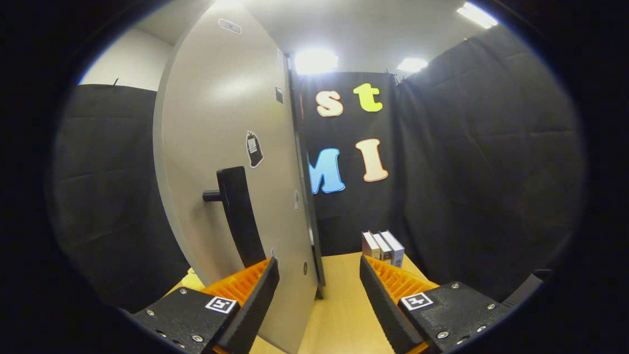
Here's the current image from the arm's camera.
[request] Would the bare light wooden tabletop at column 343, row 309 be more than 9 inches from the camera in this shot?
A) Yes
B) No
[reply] A
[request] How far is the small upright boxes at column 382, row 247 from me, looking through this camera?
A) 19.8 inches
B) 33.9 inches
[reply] A
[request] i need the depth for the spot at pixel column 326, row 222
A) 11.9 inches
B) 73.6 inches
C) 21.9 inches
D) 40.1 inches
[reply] D
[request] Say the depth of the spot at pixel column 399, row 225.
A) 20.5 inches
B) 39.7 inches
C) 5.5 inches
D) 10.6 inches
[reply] B
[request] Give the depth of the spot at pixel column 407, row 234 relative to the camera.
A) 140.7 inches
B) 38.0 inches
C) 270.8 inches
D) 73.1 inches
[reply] B
